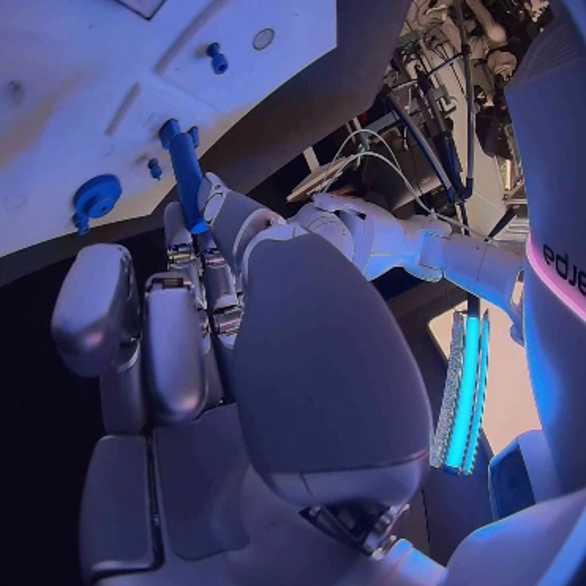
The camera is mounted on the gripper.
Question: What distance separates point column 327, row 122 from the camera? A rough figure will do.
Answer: 48 centimeters

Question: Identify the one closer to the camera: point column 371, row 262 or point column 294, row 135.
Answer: Point column 371, row 262

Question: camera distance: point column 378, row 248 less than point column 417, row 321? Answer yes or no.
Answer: Yes

